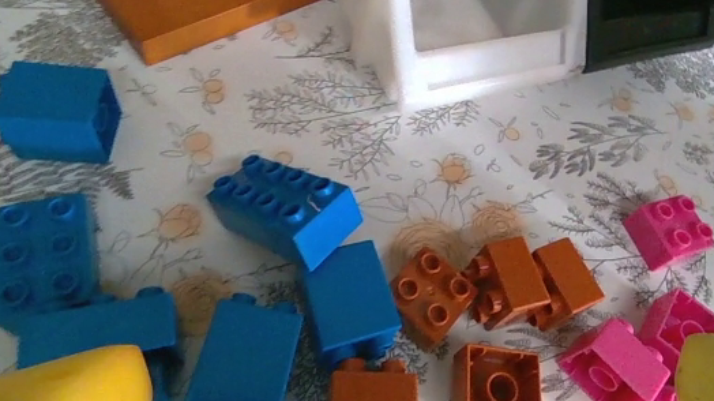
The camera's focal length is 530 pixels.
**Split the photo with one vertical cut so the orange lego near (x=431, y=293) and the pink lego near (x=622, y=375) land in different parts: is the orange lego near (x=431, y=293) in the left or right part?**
left

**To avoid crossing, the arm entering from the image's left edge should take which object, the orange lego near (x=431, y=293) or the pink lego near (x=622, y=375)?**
the orange lego

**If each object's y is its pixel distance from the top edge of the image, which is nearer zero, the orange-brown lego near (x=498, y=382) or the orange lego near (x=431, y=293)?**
the orange lego

